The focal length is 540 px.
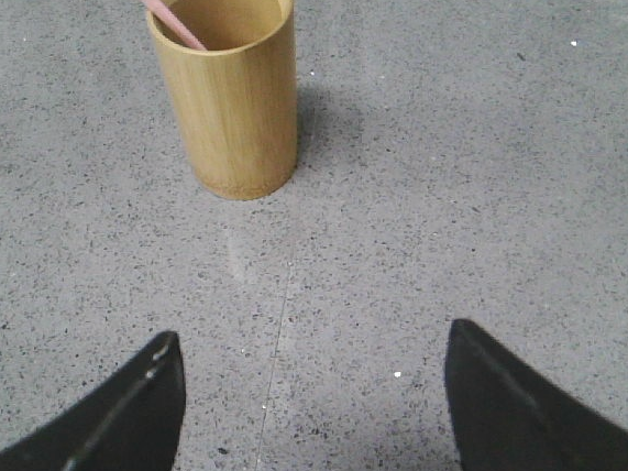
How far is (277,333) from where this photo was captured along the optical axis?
12.98 inches

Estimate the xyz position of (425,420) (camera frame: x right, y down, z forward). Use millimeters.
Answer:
(61, 102, 305)

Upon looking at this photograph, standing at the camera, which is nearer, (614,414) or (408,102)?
(614,414)

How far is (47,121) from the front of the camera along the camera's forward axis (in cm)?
41.8

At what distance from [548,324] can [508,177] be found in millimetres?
113

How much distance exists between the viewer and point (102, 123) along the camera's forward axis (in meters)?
0.42

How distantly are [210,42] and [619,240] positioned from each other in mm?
300

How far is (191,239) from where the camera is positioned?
0.36 meters

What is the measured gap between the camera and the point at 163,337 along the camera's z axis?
0.359 feet

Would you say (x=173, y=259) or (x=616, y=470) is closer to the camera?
(x=616, y=470)

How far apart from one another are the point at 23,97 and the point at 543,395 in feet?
1.50

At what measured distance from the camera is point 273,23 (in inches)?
12.84

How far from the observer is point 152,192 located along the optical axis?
1.258 feet

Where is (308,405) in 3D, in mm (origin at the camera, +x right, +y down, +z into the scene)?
(-3, 95, 308)

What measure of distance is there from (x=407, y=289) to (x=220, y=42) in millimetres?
199

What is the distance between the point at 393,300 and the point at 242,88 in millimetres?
158

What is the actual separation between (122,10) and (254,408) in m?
0.38

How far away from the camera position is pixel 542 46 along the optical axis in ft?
1.55

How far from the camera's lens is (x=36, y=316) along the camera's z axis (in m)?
0.33

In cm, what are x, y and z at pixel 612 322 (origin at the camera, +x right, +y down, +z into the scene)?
(18.2, 5.3, 33.7)

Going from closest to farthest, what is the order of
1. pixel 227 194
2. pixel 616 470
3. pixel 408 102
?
pixel 616 470
pixel 227 194
pixel 408 102

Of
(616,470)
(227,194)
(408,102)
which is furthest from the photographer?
(408,102)
